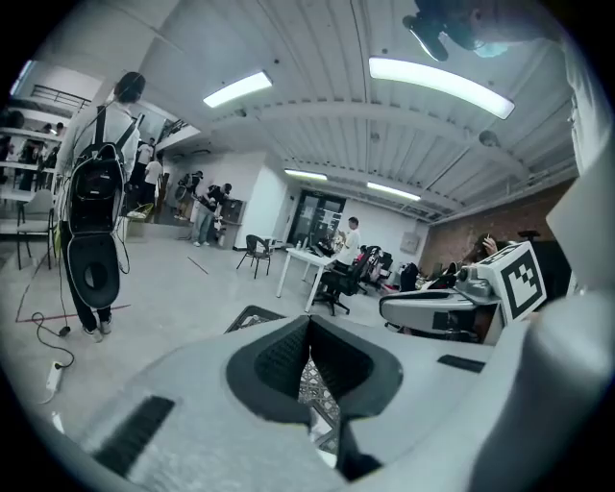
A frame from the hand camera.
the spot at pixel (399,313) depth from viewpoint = 0.13 m
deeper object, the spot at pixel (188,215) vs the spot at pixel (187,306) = the spot at pixel (188,215)
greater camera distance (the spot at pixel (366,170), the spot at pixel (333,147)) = the spot at pixel (366,170)
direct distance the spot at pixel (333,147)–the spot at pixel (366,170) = 1.06 m
